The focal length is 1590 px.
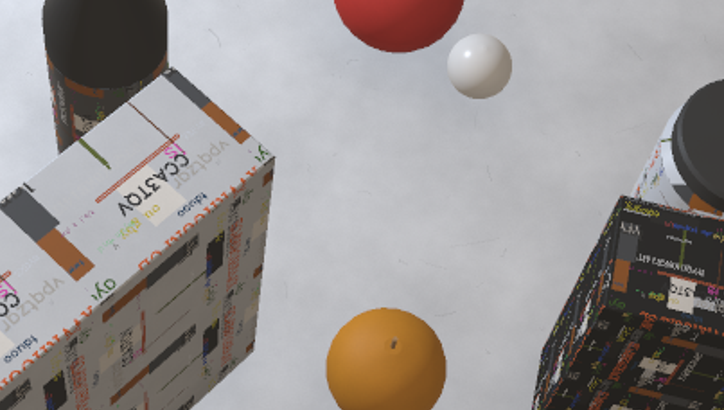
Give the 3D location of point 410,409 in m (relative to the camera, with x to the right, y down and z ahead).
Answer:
(0.025, 0.107, 0.833)

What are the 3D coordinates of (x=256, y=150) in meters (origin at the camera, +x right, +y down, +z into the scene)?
(-0.046, -0.024, 0.696)

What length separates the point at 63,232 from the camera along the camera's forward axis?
2.191 ft

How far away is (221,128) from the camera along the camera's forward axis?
70.0cm

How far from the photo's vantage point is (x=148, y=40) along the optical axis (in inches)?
31.54

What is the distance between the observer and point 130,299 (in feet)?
2.220

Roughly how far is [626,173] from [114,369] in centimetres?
37.8

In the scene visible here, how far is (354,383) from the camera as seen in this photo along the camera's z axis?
83.0 cm

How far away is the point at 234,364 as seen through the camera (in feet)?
2.863

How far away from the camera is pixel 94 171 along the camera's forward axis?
683mm

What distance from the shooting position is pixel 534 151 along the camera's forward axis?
0.967m

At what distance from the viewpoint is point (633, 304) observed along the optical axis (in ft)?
2.349

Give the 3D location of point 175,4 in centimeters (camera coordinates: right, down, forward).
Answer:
(-11.6, -12.4, 99.1)
